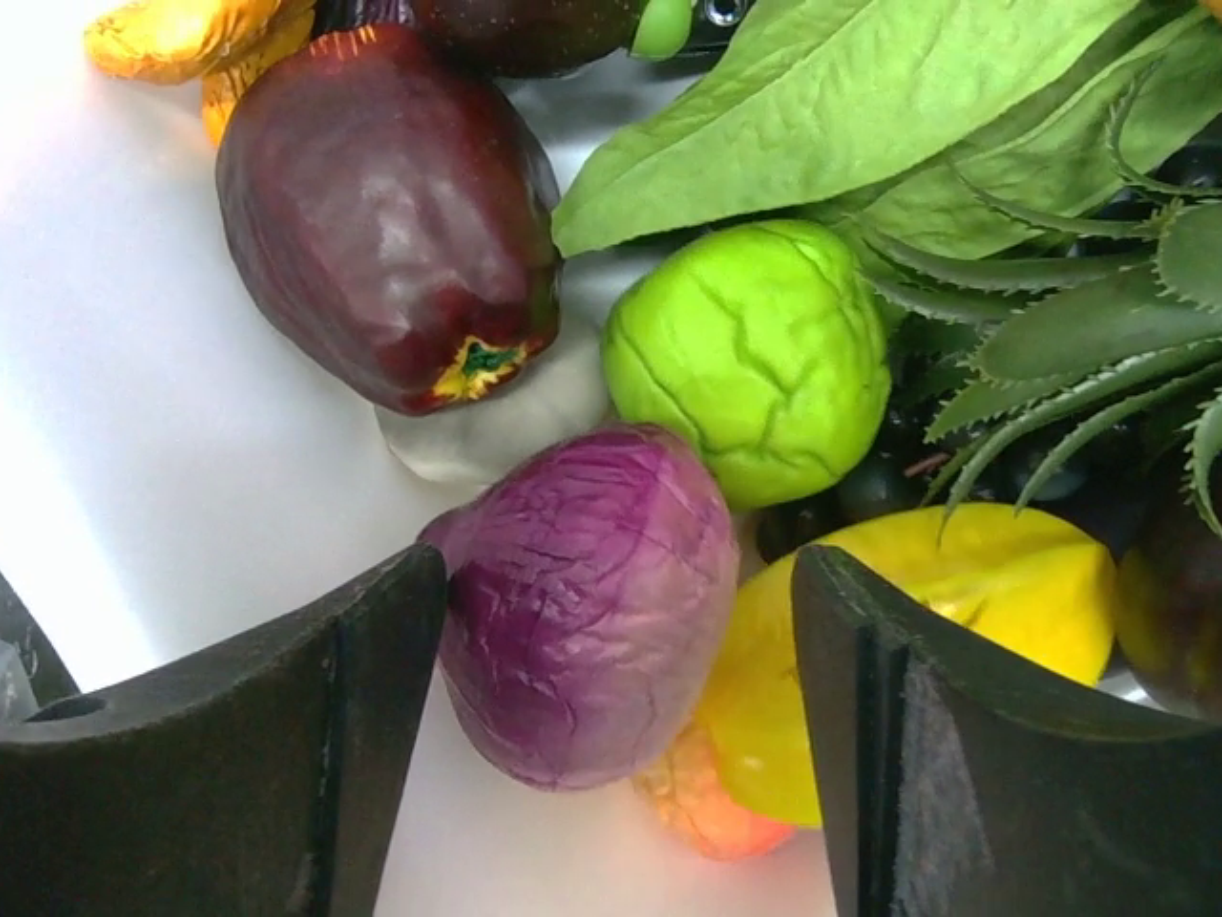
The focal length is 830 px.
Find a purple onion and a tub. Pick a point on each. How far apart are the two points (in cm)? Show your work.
Purple onion: at (587, 640), depth ≈ 13.7 cm
Tub: at (62, 383), depth ≈ 12.9 cm
Offset across the image ≈ 9.2 cm
Depth offset = 13.7 − 12.9 = 0.8 cm
Distance = √(offset across the image² + depth offset²) = √(9.2² + 0.8²) = 9.2 cm
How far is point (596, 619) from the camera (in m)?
0.14
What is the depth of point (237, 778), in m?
0.07
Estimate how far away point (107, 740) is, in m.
0.06
